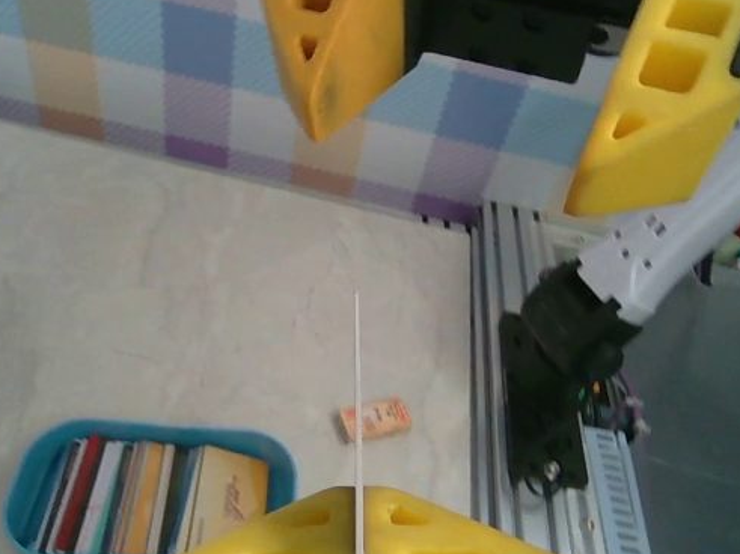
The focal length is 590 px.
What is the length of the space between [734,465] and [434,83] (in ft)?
1.710

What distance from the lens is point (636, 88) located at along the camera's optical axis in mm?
118

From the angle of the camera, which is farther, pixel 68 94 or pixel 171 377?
pixel 68 94

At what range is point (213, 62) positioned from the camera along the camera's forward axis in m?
0.731

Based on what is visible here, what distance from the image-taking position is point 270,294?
1.998ft

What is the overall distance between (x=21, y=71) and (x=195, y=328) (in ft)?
1.568

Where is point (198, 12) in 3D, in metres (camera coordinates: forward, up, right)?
(0.694, 0.309, -0.201)

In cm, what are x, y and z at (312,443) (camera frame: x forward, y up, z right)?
(49.6, -14.1, -4.9)

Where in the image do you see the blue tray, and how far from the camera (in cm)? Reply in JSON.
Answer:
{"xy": [152, 437], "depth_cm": 43.5}

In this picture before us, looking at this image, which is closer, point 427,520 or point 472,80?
point 427,520

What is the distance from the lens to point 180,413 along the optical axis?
49.0 centimetres

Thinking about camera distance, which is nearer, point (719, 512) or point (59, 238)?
point (719, 512)

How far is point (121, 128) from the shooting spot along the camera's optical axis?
80.6 centimetres

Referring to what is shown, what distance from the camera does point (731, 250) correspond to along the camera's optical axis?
84.8 centimetres

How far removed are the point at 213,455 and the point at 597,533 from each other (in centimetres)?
32.2

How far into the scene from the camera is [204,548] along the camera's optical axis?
70mm

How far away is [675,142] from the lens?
4.62 inches

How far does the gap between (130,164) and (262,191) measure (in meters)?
0.163
